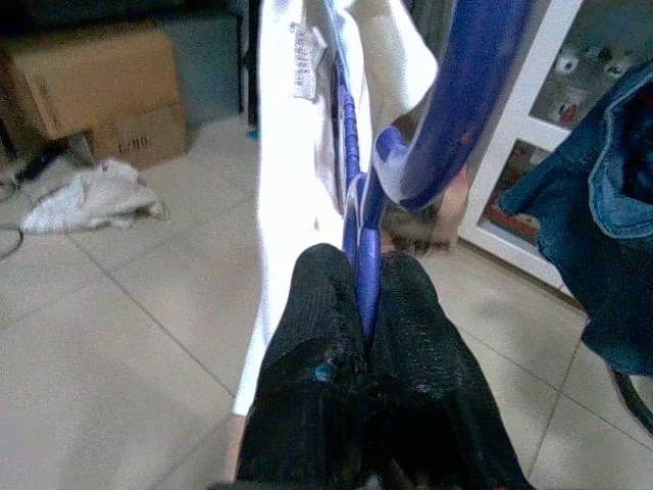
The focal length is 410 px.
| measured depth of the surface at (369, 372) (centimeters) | 6.3 |
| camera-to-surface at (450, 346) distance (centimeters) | 6.4 |
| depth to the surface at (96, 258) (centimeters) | 115.2 |
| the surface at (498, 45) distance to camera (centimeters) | 6.3 |
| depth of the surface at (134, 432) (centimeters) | 83.2 |
